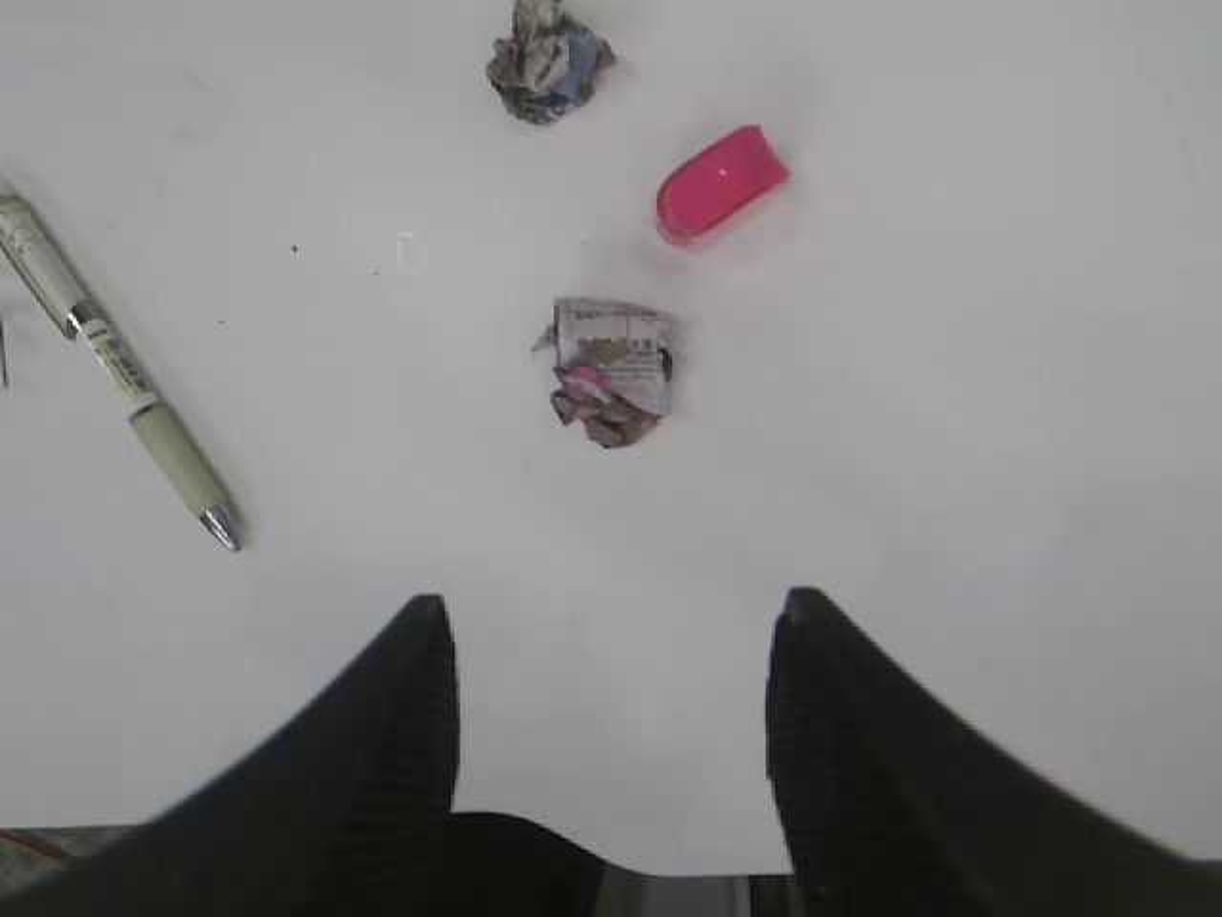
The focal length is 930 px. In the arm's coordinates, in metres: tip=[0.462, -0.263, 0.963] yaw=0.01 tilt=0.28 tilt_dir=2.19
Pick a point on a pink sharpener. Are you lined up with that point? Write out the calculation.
Pink sharpener: pixel (718, 184)
Spot straight below the gripper: (689, 394)
Gap right in the picture ≈ 0.009 m
Gap up in the picture ≈ 0.063 m
Picture right, in the arm's axes = (cos(yaw), sin(yaw)) = (cos(0.01), sin(0.01)) = (1.000, 0.010)
Picture up, in the arm's axes = (-sin(yaw), cos(yaw)) = (-0.010, 1.000)
Move = gap right * picture right + gap up * picture up = 0.009 * (1.000, 0.010) + 0.063 * (-0.010, 1.000) = (0.008, 0.063) m
New position = tip + move = (0.462, -0.263) + (0.008, 0.063) = (0.470, -0.200) m
Length of the move = sqrt(0.008^2 + 0.063^2) = 0.064 m
Lined up (within 0.02 m)? 0.064 >= 0.02, so no
